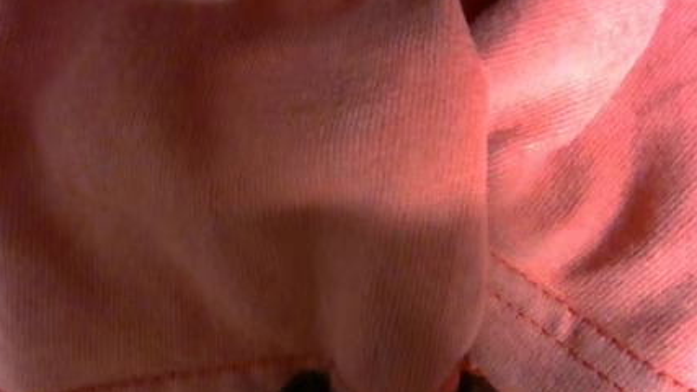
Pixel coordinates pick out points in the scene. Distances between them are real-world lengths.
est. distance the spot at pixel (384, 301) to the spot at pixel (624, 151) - 4.5 centimeters.
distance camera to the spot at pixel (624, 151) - 8.2 centimeters.
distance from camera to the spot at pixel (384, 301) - 8.0 centimeters.
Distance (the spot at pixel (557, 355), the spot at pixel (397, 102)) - 4.9 centimeters.
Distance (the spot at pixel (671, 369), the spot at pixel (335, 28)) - 7.4 centimeters.
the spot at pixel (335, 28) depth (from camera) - 7.7 centimeters.
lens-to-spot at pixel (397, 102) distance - 7.4 centimeters.
